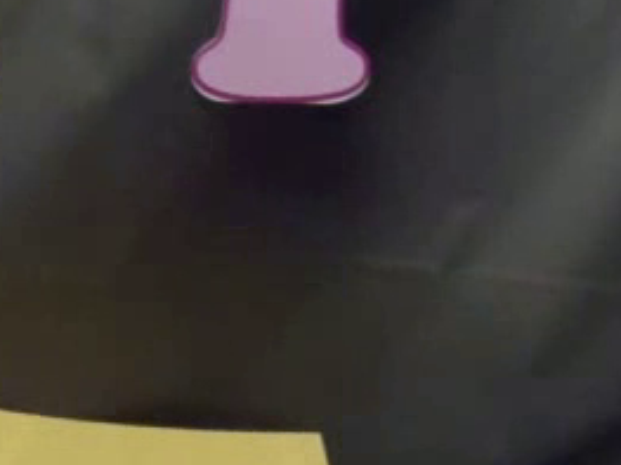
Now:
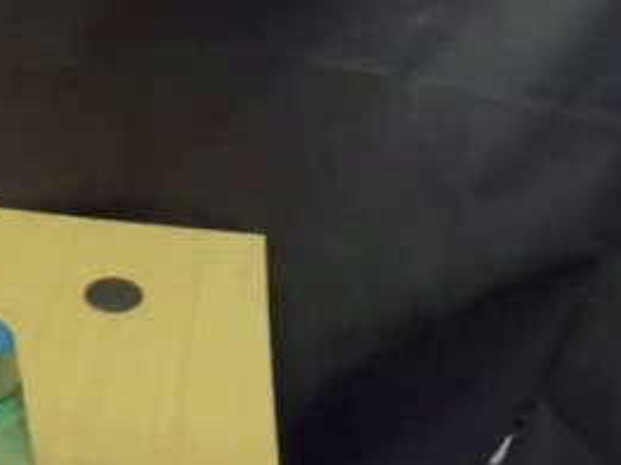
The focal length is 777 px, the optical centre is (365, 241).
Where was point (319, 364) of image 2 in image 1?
out of view
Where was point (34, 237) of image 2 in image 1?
[97, 444]
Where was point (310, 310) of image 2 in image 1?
out of view
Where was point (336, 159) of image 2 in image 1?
[392, 355]
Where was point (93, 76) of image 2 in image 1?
[143, 288]
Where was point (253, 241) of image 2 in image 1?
[312, 438]
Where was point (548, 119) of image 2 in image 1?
[594, 294]
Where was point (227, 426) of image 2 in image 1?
out of view
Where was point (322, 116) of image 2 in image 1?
[375, 315]
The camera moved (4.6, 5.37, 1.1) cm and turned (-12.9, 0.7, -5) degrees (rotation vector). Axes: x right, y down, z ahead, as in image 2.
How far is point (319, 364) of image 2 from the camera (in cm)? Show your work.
Same point in image 1: out of view, so can't triangulate
Depth by eye ≈ 98.2 cm
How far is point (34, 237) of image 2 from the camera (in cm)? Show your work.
Same point in image 1: (97, 444)
Lens distortion: too large to triangulate
Depth by eye ≈ 77.6 cm
